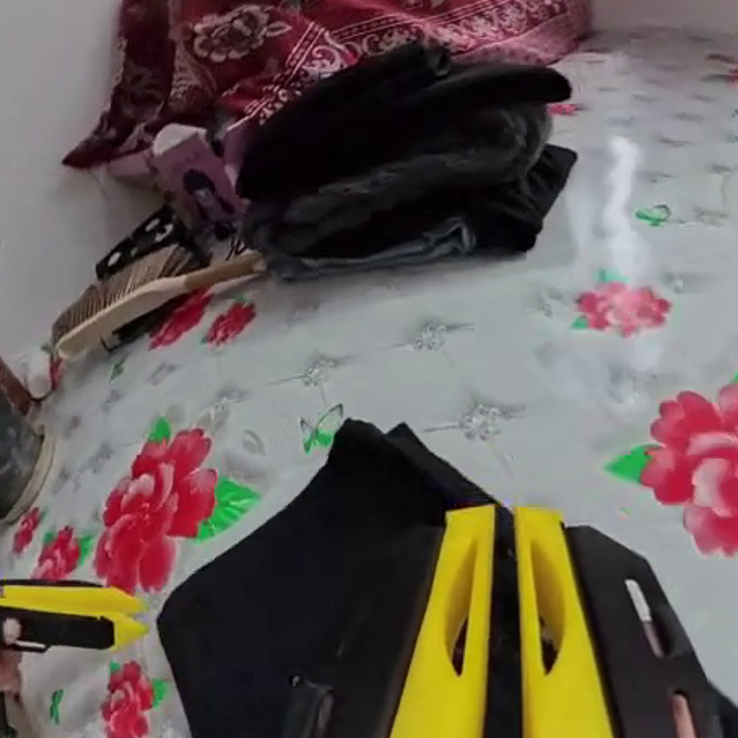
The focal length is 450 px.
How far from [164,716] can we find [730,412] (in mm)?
606

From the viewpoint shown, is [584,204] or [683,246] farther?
[584,204]

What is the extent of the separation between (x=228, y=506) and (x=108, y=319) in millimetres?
616

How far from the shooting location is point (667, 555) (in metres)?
0.256

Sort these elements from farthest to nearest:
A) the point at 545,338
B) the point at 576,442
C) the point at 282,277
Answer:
the point at 282,277 → the point at 545,338 → the point at 576,442

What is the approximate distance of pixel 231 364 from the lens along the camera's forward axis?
667 millimetres

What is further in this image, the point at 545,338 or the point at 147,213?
the point at 147,213

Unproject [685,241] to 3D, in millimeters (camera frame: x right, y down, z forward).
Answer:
(365, -185, 476)

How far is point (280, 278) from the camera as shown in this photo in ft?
2.541

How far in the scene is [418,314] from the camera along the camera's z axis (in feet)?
1.835

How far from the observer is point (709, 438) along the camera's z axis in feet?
0.987

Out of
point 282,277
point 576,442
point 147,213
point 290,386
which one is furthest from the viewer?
point 147,213

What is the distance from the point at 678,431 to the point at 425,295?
13.68 inches

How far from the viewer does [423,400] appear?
0.459m

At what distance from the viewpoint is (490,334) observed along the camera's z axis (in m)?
0.486

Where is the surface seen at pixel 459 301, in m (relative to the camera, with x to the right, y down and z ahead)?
(0.103, -0.082, 0.545)

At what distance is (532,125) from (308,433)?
444 mm

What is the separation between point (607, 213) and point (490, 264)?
0.597 ft

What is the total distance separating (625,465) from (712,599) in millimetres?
128

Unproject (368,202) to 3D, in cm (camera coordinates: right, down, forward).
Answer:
(-0.8, -21.5, 59.4)

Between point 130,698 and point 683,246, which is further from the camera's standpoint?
point 683,246

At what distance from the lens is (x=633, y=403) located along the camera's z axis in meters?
0.355

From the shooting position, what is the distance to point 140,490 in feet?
1.926
